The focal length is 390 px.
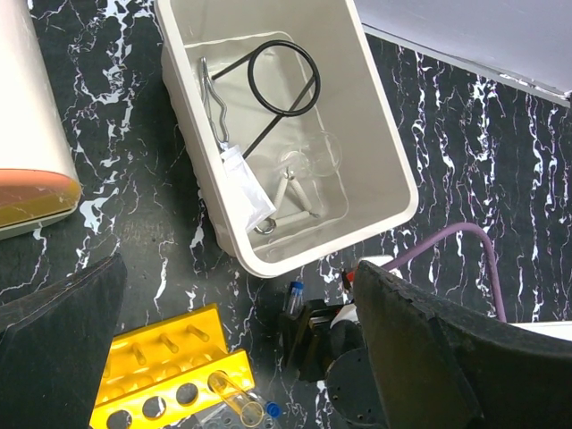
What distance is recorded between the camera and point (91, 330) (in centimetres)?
11.1

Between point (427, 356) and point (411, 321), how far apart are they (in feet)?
0.03

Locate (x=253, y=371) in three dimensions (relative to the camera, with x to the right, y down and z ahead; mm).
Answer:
(-41, 196, 478)

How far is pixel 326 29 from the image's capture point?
453 mm

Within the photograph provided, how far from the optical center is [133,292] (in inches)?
16.77

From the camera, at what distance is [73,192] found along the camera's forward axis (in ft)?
0.90

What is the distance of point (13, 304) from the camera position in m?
0.09

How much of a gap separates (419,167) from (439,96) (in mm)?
135

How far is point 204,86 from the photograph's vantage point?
1.584 ft

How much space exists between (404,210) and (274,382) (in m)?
0.27

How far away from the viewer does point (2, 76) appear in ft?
0.69

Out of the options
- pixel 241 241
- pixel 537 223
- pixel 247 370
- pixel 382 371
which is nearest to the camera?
pixel 382 371

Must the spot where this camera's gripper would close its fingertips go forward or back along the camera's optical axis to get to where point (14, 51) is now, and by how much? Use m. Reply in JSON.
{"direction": "forward", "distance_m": 0.081}

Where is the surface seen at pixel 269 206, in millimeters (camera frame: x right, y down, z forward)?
(-22, -10, 485)

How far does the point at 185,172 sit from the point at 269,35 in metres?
0.20

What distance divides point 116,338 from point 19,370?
0.36m

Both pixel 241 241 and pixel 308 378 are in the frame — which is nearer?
pixel 241 241

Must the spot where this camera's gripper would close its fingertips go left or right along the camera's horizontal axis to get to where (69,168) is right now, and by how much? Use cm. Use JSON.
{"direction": "left", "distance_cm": 13.6}

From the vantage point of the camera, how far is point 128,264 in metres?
0.43

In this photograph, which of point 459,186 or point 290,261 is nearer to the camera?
point 290,261

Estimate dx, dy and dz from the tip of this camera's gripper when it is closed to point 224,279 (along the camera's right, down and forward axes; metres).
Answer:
(-0.058, 0.062, 0.328)

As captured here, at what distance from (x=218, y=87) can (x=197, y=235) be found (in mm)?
195

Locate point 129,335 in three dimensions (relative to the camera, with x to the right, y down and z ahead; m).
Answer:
(-0.170, 0.131, 0.400)

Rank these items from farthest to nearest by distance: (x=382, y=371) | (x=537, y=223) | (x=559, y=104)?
(x=559, y=104) > (x=537, y=223) > (x=382, y=371)

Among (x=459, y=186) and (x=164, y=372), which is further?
(x=459, y=186)

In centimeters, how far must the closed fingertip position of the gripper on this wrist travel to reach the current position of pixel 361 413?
19.7

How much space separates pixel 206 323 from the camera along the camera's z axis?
1.451ft
